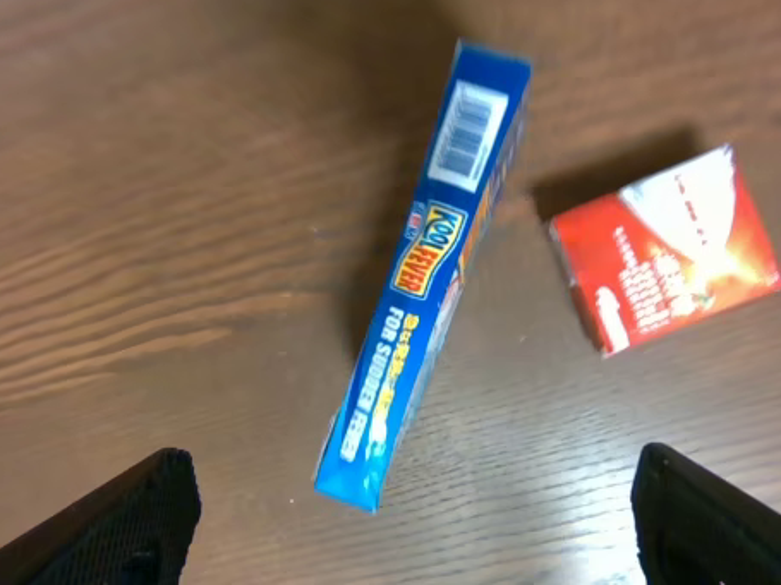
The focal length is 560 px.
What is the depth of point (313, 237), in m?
0.303
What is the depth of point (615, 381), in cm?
29.2
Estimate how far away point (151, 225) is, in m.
0.312
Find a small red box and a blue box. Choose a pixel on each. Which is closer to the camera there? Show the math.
Small red box: at (665, 244), depth ~ 25.2 cm
Blue box: at (478, 131), depth ~ 18.9 cm
Depths: 18.9 < 25.2
Answer: blue box
